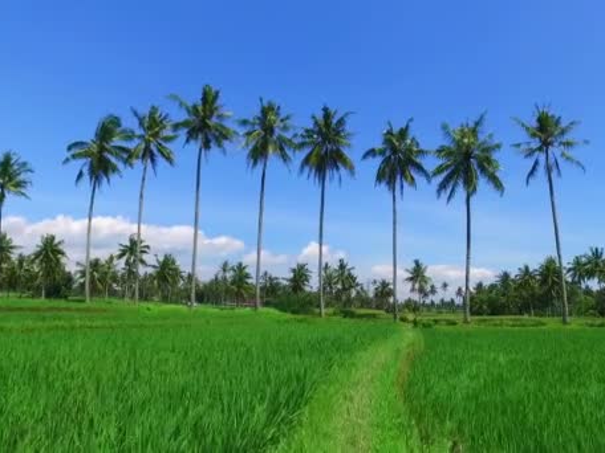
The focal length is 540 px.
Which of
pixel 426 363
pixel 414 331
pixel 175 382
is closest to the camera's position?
pixel 175 382

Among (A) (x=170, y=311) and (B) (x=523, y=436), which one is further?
(A) (x=170, y=311)

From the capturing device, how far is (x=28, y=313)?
2298 cm

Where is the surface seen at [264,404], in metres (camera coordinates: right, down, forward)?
(-0.30, 1.44, 4.38)

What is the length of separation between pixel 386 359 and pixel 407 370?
87 cm

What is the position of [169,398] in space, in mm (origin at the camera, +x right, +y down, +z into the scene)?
(-1160, 1500, 4771)

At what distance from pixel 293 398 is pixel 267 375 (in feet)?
4.73

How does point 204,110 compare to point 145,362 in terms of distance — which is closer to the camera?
point 145,362

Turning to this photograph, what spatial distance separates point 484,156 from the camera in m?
41.9

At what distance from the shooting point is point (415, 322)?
38516 millimetres

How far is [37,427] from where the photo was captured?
348 cm

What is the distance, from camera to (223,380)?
6.03 meters

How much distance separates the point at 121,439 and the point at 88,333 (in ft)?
40.4

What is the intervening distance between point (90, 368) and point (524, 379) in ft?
21.4

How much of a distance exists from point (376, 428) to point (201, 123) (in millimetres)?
41766

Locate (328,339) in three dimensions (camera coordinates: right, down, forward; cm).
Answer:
(70, 303, 1440)

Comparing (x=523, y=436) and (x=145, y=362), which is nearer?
(x=523, y=436)

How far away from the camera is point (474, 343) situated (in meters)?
17.8

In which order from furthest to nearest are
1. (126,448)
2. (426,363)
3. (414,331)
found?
(414,331), (426,363), (126,448)

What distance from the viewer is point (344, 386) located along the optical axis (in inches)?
279

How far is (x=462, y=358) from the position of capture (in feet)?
40.2

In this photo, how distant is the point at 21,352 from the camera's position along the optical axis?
8.48m

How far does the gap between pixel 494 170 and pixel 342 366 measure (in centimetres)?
3700
